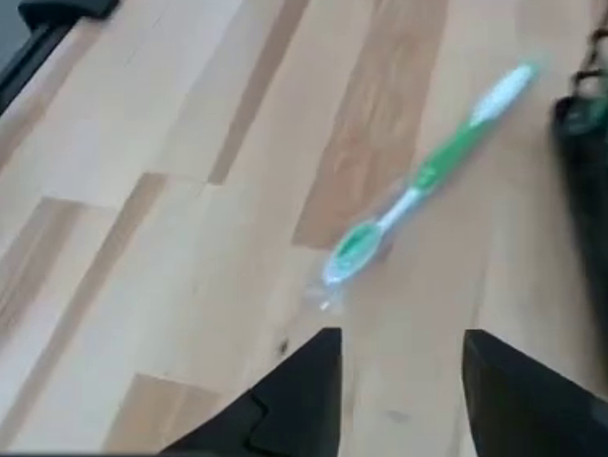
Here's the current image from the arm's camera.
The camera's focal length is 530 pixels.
(1) Hey, is the hand aimed at the toothbrush seen at <358, 247> to within about 1 centimetre?
Solution: no
(2) The toothbrush seen at <358, 247>: still ahead of the fingertips after they advance 5.4 centimetres in the direction they face?
Solution: yes
